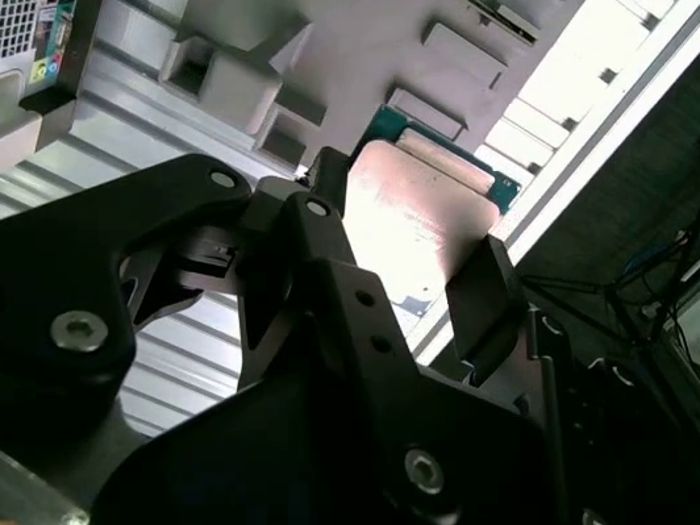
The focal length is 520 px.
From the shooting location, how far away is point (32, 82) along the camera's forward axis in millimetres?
328

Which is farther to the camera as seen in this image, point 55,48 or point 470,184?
point 55,48

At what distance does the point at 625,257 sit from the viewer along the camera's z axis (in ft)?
4.449

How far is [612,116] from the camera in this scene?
35.7cm

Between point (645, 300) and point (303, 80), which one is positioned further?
point (645, 300)

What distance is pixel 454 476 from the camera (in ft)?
0.217

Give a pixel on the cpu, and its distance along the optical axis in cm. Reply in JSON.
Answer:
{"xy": [415, 212], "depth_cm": 14.5}

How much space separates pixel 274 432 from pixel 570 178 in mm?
369

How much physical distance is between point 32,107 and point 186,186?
0.294 m

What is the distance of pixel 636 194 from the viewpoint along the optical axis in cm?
126.0

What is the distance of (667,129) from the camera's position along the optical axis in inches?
46.09

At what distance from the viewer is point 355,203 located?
0.470ft

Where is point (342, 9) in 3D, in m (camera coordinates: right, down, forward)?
(-0.004, -0.162, 0.328)

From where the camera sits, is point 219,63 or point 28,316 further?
point 219,63

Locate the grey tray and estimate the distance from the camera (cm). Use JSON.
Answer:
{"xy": [348, 15], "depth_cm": 33.0}

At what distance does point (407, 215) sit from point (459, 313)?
0.104 ft

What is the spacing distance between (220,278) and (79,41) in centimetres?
31.2

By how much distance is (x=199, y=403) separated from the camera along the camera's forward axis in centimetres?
54.4

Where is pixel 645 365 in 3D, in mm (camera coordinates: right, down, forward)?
(620, 216, 1069)
